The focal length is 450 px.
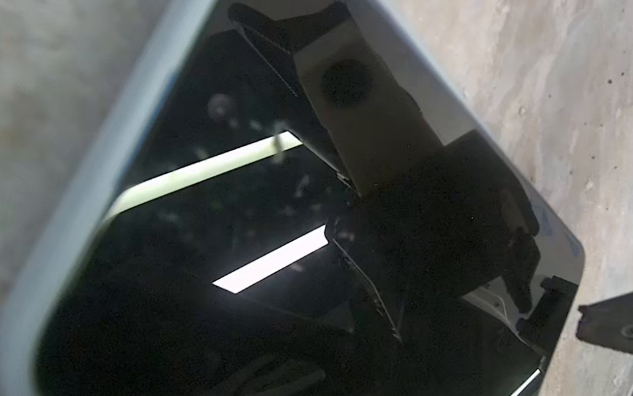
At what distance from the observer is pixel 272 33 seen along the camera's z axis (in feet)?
0.220

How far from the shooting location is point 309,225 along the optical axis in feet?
0.250

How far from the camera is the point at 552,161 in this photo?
0.155 m

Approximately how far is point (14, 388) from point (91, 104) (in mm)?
34

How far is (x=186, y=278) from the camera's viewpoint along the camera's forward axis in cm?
6.5

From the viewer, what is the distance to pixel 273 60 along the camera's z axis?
0.068m

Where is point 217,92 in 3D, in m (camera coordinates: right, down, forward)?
(-0.012, -0.013, 0.064)

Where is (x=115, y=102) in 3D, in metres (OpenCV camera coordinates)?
(-0.026, -0.012, 0.068)

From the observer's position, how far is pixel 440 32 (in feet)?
0.352

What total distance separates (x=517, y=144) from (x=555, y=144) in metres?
0.030

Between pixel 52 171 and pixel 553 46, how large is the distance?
14.8 cm

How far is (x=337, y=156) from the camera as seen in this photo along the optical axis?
0.254 ft

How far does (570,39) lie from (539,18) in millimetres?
26

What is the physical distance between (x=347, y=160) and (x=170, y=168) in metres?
0.029

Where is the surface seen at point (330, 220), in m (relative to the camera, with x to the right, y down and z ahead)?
(0.003, 0.004, 0.079)

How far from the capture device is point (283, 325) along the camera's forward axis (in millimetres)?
77

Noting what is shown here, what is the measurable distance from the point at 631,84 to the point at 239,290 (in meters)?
0.226

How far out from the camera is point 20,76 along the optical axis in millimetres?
63
